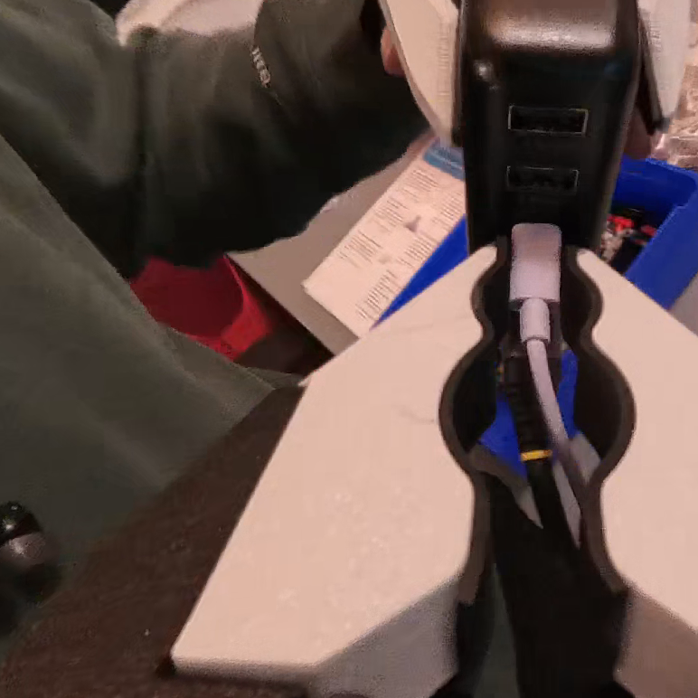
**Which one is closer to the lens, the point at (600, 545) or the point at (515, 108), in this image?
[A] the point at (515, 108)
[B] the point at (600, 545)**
[B] the point at (600, 545)

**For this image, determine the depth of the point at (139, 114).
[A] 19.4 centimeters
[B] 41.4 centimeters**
[B] 41.4 centimeters

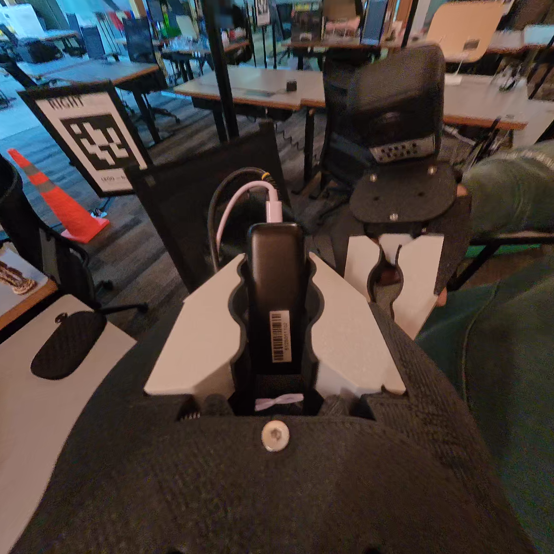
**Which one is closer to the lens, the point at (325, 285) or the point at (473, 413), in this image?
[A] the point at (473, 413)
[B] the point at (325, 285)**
[B] the point at (325, 285)

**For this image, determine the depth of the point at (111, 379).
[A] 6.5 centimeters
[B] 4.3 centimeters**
[A] 6.5 centimeters

